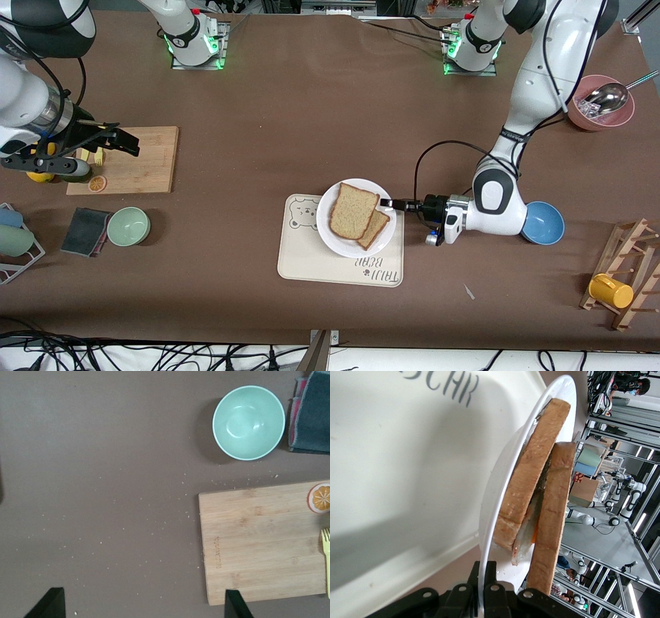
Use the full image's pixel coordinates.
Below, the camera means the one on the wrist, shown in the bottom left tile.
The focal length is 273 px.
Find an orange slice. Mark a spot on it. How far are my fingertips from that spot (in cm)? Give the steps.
Where the fingertips would meet: at (147, 595), depth ≈ 16.4 cm
Orange slice: at (323, 497), depth ≈ 50.6 cm
Forward = object depth - fingertip depth = 50.6 - 16.4 = 34.2 cm
Right of the fingertips ≈ 30.7 cm
Down from the fingertips ≈ -5.9 cm
Distance = sqrt(forward^2 + right^2 + down^2) = sqrt(34.2^2 + 30.7^2 + (-5.9)^2) = 46.3 cm
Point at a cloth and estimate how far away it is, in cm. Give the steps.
Pixel: (327, 412)
Edges: (319, 453), (329, 372)
Apparent span = sqrt((329 - 319)^2 + (453 - 372)^2) = 82 px
Real span ≈ 14.0 cm
Depth = focal length * real span / apparent span = 273 * 14.0 / 82 = 46.6 cm
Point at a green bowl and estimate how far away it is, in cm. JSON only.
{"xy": [248, 424], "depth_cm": 48.4}
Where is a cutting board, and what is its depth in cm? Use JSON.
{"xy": [262, 538], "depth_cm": 52.7}
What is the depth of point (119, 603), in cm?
57.5
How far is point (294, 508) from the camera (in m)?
0.513
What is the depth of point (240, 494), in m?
0.509
